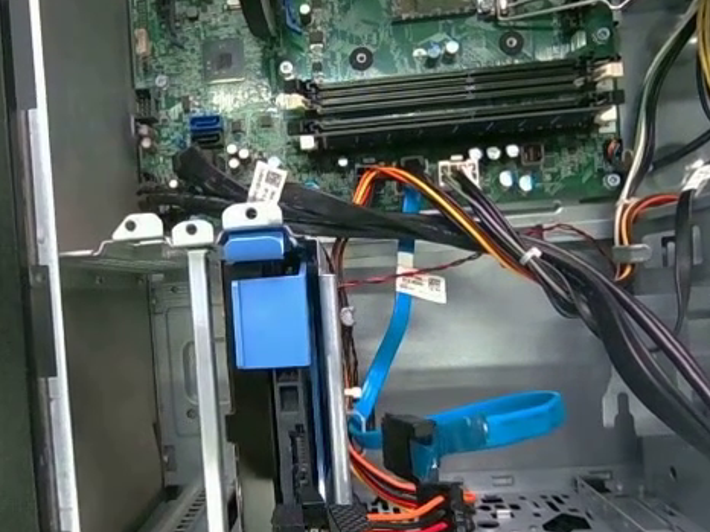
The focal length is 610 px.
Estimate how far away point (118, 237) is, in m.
0.179
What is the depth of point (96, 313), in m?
0.250
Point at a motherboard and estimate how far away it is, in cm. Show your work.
Location: (319, 52)
Opposite edges: (134, 65), (620, 65)
Size in pixels = 620 - 134 = 486 px
Real size: about 24.1 cm
Depth = focal length * real size / size in pixels = 610 * 24.1 / 486 = 30.2 cm
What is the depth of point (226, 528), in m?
0.183
